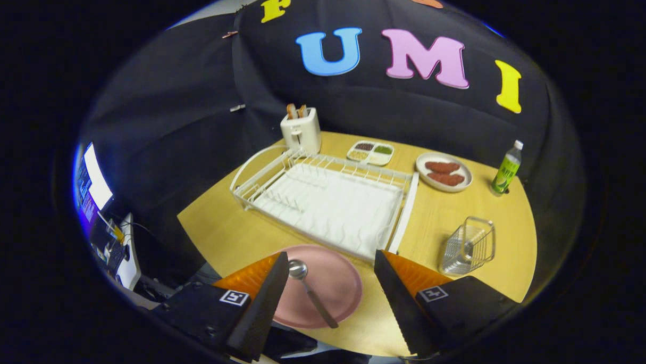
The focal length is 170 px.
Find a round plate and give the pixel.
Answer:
(444,172)

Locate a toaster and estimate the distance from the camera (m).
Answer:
[301,128], 0.548 m

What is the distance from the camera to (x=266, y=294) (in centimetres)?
7.9

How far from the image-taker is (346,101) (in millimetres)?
716

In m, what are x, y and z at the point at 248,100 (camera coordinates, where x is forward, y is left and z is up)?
(0.840, 0.439, 0.537)

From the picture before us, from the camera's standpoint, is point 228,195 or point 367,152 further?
point 367,152

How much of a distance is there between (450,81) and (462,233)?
2.122ft

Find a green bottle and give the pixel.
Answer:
(506, 169)

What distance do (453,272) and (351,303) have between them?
19.4cm

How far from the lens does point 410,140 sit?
0.69 meters

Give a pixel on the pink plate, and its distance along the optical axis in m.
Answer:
(328,284), 0.260 m

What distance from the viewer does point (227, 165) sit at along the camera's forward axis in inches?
36.20

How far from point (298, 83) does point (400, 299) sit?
951mm

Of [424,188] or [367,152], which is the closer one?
[424,188]

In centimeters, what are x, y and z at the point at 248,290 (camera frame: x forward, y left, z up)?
(7.8, 4.6, -7.4)

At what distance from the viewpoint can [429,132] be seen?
2.038ft

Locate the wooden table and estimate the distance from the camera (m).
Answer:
(445, 221), 0.331 m

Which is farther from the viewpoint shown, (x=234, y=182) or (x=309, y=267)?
(x=234, y=182)

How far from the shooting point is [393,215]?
0.37 m

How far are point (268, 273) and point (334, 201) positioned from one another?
1.118ft

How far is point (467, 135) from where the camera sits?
53.1 cm

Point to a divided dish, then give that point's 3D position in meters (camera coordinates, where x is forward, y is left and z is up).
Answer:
(370, 152), at (0.601, -0.170, 0.120)

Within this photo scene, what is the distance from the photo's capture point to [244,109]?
0.86 meters
